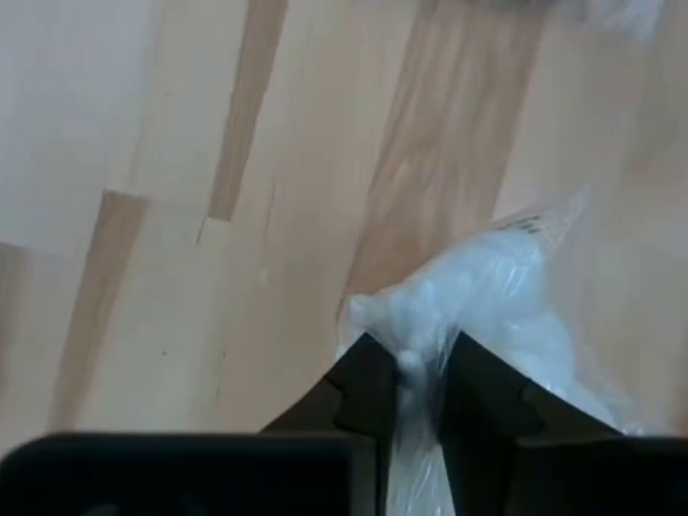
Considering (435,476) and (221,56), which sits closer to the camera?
(435,476)

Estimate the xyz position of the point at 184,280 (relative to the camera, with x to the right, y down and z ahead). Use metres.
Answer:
(-0.055, 0.008, 0.163)

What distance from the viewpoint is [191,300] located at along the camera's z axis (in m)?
0.16

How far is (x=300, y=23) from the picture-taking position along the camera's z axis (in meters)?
0.16

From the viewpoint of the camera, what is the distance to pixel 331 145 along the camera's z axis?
16.3 cm

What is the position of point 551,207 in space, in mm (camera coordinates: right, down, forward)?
(76, -19, 167)

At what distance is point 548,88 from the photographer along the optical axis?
165mm

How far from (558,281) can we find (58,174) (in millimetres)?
179

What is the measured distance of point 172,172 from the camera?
6.37 inches

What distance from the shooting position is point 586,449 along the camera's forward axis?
41 millimetres

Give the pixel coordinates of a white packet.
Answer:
[485, 323]

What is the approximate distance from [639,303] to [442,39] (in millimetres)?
123

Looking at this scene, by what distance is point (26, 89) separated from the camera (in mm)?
159

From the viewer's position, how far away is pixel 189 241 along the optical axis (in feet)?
0.53

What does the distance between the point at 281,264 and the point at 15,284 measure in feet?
0.29

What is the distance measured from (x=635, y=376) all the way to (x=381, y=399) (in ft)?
0.49

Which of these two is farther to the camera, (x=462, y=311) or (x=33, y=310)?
(x=33, y=310)
